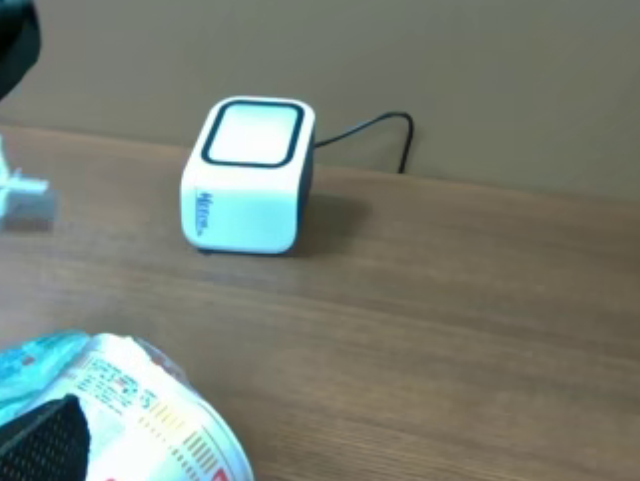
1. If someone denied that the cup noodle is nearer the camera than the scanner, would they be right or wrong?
wrong
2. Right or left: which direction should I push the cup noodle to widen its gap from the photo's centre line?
left
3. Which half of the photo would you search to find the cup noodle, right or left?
left
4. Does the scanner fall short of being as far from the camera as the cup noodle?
no
